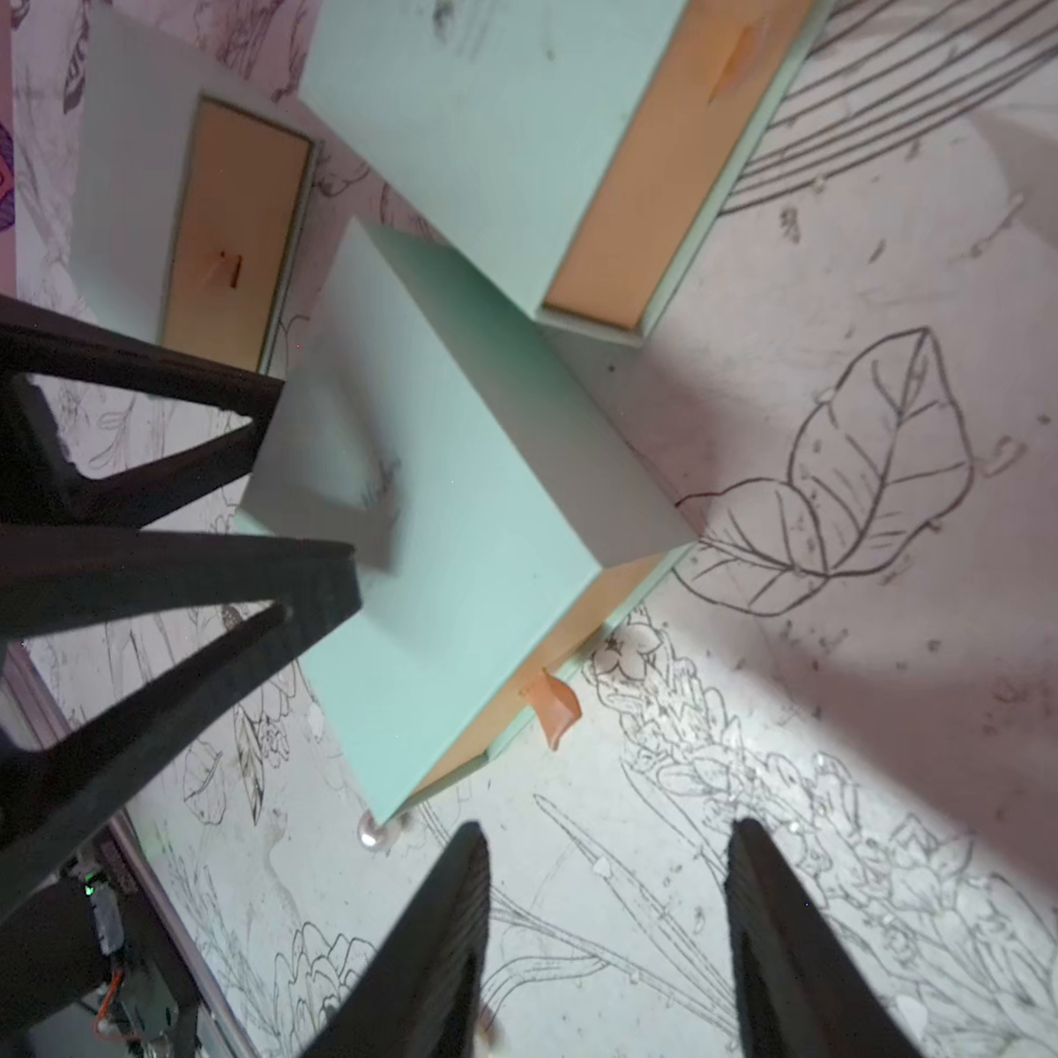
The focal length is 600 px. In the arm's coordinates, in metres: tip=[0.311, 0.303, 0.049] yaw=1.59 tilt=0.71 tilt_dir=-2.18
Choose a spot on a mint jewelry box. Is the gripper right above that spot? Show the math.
Mint jewelry box: at (564, 126)
Where the gripper would land: (717, 759)
Gap right in the picture: about -0.011 m
Gap up in the picture: about 0.108 m
Picture right, in the arm's axes = (cos(yaw), sin(yaw)) = (cos(1.59), sin(1.59)) = (-0.019, 1.000)
Picture up, in the arm's axes = (-sin(yaw), cos(yaw)) = (-1.000, -0.019)
Move = gap right * picture right + gap up * picture up = -0.011 * (-0.019, 1.000) + 0.108 * (-1.000, -0.019) = (-0.108, -0.013) m
Goal = tip + move = (0.311, 0.303) + (-0.108, -0.013) = (0.203, 0.290) m
Length of the move = sqrt((-0.108)^2 + (-0.013)^2) = 0.109 m
Lined up (within 0.02 m)? 0.109 >= 0.02, so no
